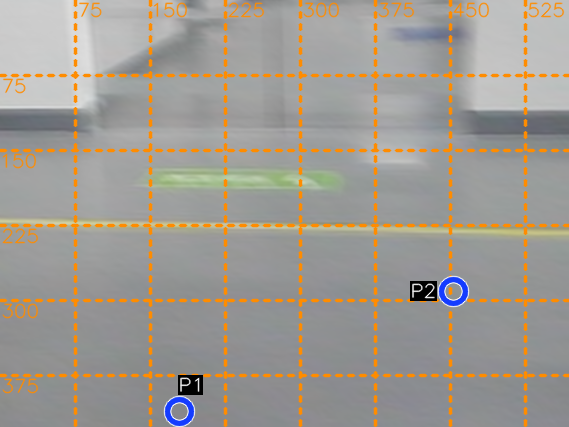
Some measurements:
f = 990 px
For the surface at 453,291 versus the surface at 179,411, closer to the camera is the surface at 179,411.
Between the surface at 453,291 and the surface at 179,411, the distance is 0.95 meters.
